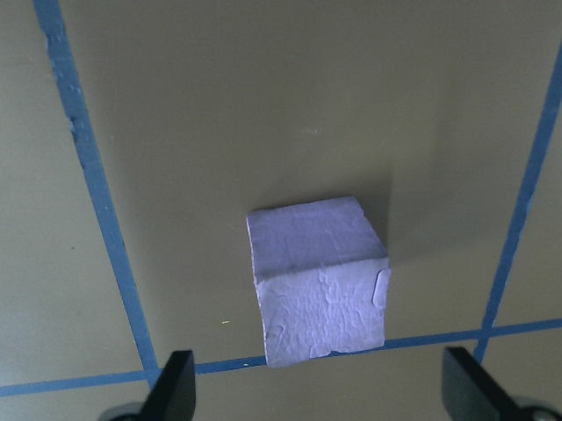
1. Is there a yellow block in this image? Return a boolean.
False
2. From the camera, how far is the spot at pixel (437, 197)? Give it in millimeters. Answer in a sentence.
It's 232 millimeters away.
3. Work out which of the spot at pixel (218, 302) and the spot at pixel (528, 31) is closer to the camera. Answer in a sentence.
The spot at pixel (528, 31) is closer to the camera.
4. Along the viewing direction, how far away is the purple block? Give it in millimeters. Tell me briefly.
Around 178 millimeters.
